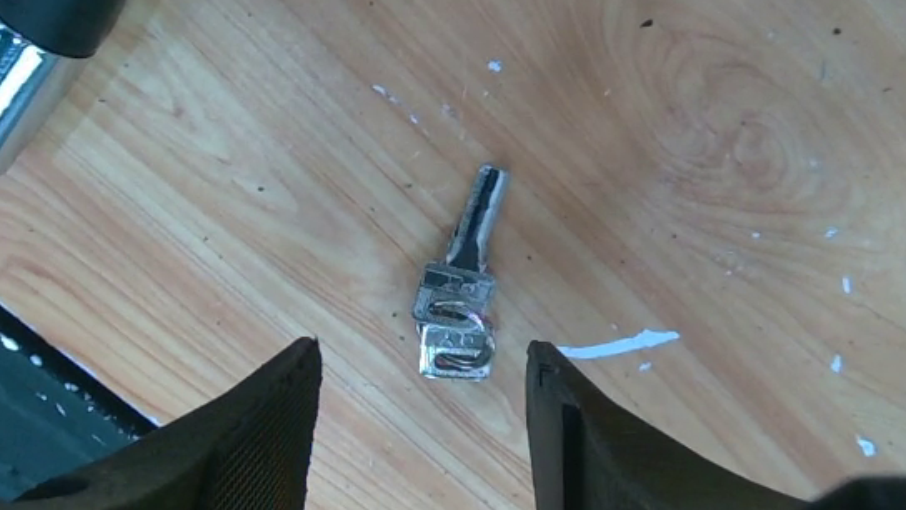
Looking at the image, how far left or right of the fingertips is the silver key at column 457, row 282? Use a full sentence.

The left/right gap between the gripper fingers and the silver key at column 457, row 282 measures 7 millimeters right.

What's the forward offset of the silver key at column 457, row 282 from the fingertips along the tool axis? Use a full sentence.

The remaining forward travel before the fingers are even with the silver key at column 457, row 282 is 25 millimeters.

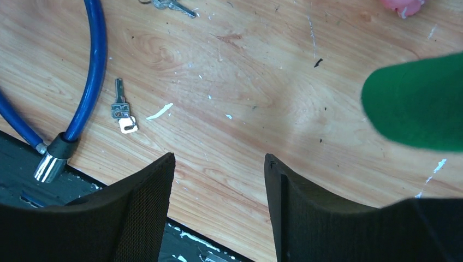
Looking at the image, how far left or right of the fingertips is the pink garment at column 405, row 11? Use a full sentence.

The left/right gap between the gripper fingers and the pink garment measures 139 millimeters right.

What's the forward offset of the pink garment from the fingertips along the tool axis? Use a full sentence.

The remaining forward travel before the fingers are even with the pink garment is 101 millimeters.

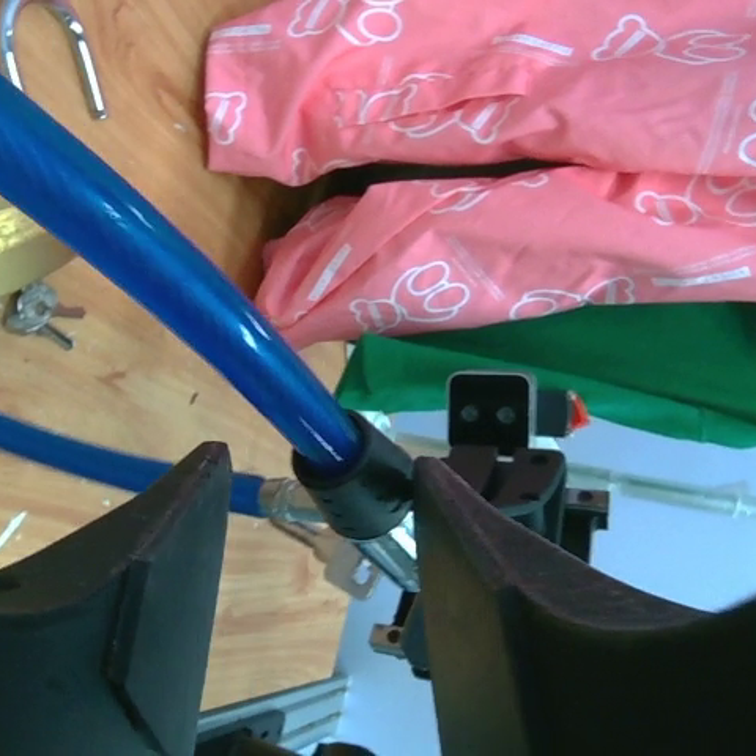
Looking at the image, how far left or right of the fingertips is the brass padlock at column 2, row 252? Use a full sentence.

The left/right gap between the gripper fingers and the brass padlock at column 2, row 252 measures 132 millimeters left.

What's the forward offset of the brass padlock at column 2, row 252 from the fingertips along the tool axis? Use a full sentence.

The remaining forward travel before the fingers are even with the brass padlock at column 2, row 252 is 133 millimeters.

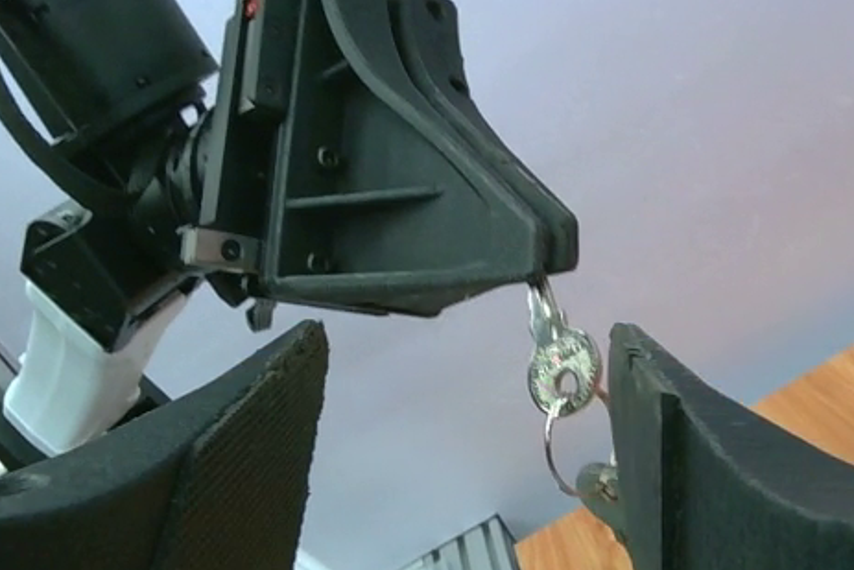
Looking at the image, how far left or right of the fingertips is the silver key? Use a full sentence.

The left/right gap between the gripper fingers and the silver key measures 19 millimeters right.

